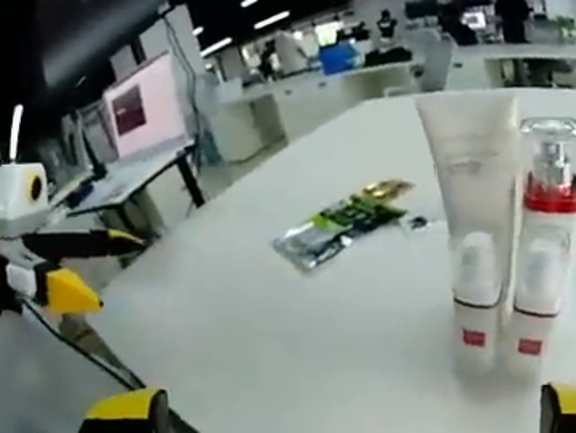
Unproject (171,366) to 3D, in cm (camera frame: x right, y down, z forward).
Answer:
(-13.7, 16.2, 33.8)

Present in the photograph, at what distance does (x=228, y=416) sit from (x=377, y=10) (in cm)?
579.0

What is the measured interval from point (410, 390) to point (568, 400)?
0.576ft

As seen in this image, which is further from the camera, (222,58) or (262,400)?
(222,58)

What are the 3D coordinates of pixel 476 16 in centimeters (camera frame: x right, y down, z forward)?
(244.8, -290.8, 361.3)

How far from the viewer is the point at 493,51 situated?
211.8 centimetres

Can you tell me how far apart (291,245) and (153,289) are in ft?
0.790

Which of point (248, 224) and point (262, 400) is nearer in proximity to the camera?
point (262, 400)

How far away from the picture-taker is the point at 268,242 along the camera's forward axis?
505 millimetres

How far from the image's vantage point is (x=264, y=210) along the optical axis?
620 mm

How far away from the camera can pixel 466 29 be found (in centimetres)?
355.8

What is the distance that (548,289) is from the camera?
0.131 m

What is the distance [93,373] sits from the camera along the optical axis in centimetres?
33.4

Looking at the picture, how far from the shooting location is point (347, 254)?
0.402 metres

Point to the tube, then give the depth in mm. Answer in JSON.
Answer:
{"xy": [471, 218], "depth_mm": 195}

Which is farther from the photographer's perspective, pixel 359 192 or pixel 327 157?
pixel 327 157

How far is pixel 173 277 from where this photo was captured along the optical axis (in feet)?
1.720

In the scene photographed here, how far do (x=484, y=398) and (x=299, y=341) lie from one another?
17.8 cm
